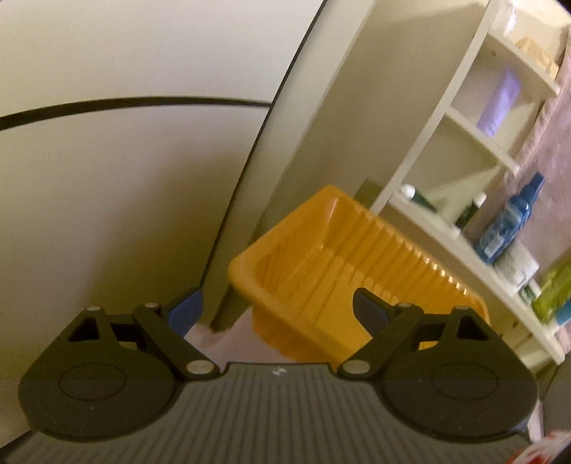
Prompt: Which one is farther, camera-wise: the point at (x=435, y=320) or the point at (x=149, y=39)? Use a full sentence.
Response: Of the point at (x=435, y=320) and the point at (x=149, y=39), the more distant from the viewpoint is the point at (x=149, y=39).

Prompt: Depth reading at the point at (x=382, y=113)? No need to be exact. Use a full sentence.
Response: The point at (x=382, y=113) has a depth from the camera of 36 cm.

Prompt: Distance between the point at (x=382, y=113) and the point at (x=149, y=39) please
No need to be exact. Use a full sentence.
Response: The distance from the point at (x=382, y=113) to the point at (x=149, y=39) is 34 cm.

